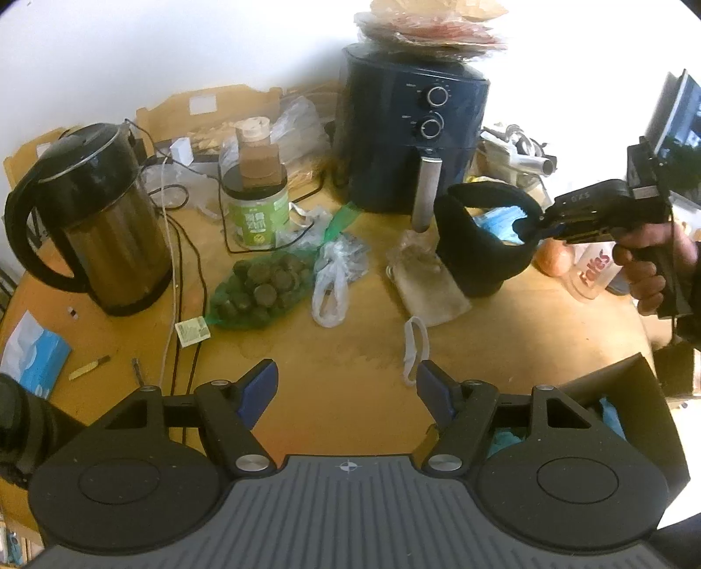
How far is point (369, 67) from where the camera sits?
0.375 meters

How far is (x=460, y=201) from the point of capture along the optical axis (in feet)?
1.132

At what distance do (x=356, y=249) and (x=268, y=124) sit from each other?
0.740 feet

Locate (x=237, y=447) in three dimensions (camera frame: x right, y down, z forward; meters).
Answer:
(-0.024, 0.034, 0.062)

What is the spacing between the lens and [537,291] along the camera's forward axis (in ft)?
1.590

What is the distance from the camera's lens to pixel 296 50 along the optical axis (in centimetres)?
60.7

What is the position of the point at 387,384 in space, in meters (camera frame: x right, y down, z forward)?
(0.047, 0.111, 0.373)

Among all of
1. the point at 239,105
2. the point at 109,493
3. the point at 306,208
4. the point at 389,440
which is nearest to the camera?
the point at 109,493

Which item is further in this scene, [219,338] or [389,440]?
[219,338]

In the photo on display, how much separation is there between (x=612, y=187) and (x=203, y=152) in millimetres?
694

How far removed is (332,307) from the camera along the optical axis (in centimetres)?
42.7

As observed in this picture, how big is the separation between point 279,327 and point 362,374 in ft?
0.401

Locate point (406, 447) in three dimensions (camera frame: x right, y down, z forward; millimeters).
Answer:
(64, 172, 325)

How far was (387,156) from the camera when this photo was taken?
46.6cm

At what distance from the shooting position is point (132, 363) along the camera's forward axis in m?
0.351

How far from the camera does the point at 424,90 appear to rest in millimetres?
381

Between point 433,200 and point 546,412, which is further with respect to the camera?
point 433,200

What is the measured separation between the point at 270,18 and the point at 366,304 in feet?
2.222

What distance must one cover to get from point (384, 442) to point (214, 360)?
0.225 m

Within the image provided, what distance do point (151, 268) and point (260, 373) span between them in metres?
0.377

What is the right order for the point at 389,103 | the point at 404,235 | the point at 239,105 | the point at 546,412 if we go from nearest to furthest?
the point at 546,412, the point at 389,103, the point at 404,235, the point at 239,105

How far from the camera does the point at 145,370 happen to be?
1.152 ft

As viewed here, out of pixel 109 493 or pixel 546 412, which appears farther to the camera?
pixel 546 412
